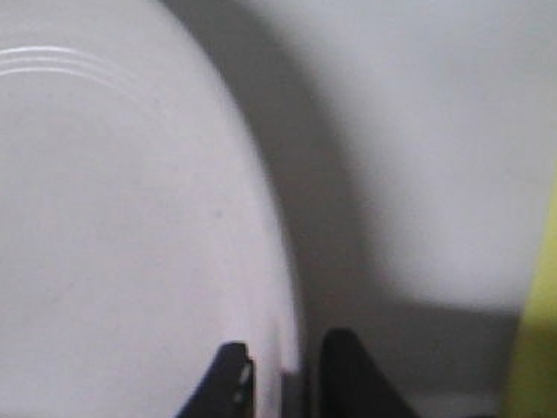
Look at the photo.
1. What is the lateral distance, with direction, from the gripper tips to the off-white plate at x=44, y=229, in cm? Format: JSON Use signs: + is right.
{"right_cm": -5.7}
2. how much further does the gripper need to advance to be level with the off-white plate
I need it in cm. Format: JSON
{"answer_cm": 5.5}
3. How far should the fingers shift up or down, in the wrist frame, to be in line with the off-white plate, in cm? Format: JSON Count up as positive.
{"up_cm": 0.4}
